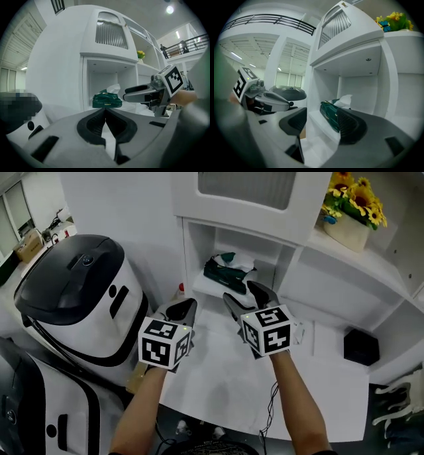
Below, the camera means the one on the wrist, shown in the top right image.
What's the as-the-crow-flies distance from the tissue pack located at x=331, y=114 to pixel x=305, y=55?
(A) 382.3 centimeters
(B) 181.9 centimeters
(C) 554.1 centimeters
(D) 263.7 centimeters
D
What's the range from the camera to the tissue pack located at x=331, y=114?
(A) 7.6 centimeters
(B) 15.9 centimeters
B
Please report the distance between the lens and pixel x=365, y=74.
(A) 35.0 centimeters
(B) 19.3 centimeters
B
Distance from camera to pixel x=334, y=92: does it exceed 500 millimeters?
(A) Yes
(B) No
B
